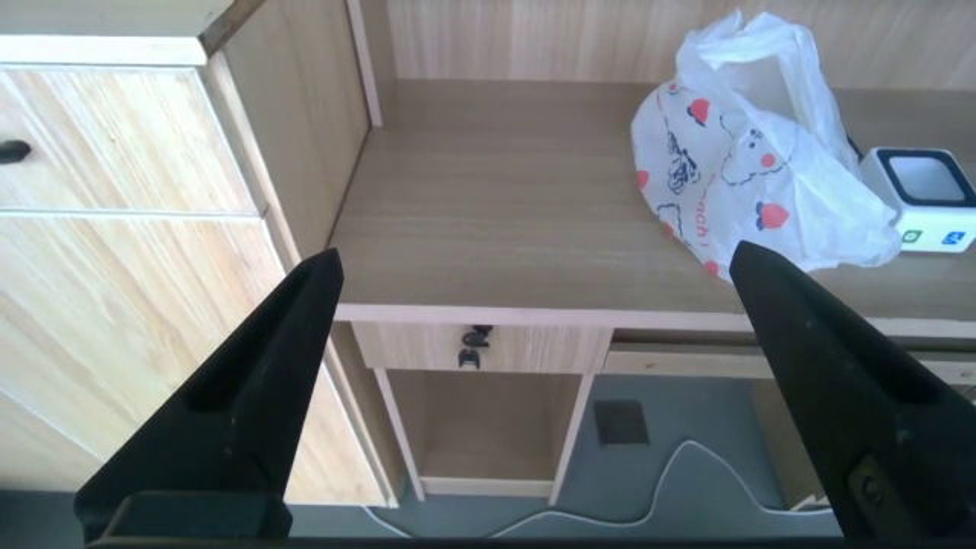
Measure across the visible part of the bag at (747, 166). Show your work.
Actual span: about 24.0 cm
Opposite edges: (652, 211), (841, 122)
Span in the image = sqrt((841 - 652)^2 + (211 - 122)^2) = 209 px
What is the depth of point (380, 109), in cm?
65.5
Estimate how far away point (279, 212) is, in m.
0.43
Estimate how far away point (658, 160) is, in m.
0.55
